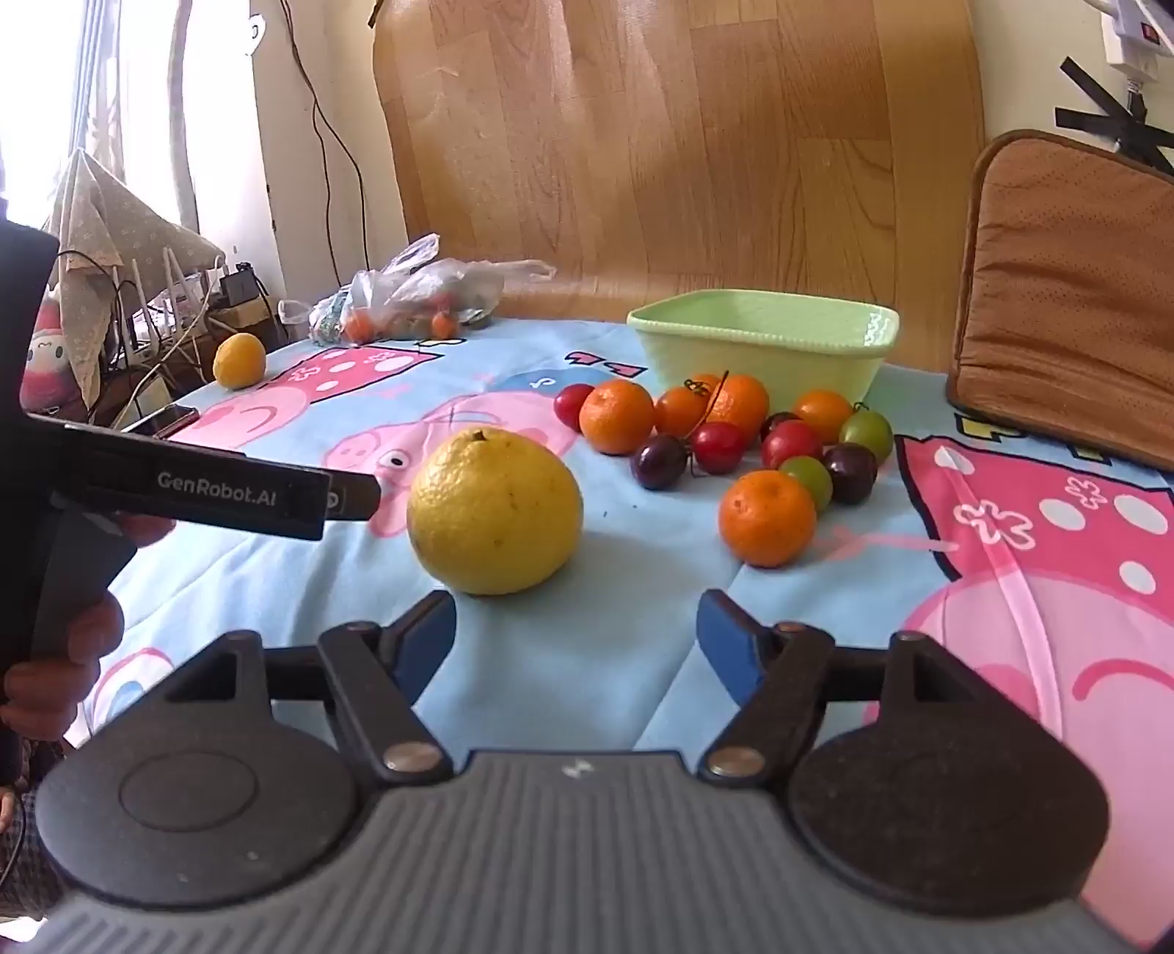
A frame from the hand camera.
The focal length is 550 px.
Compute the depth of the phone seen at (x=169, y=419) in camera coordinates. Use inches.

17.9 in.

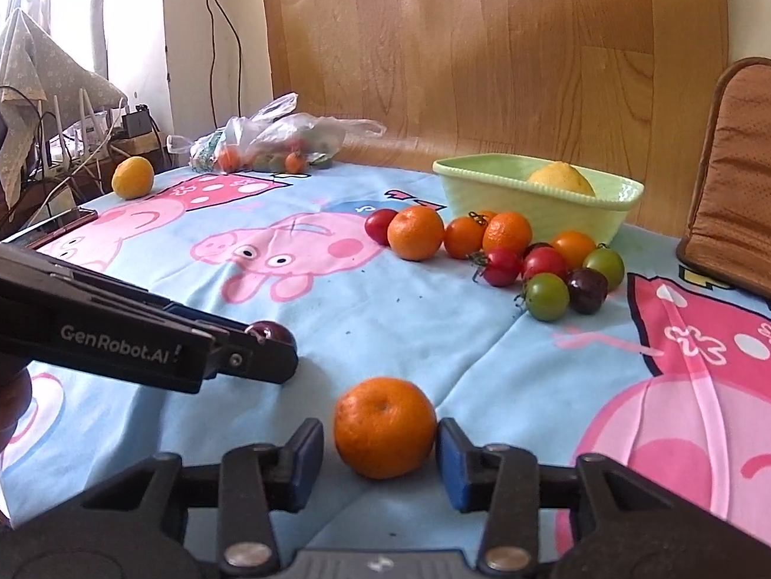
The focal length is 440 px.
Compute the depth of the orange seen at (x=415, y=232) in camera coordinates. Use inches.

11.6 in.

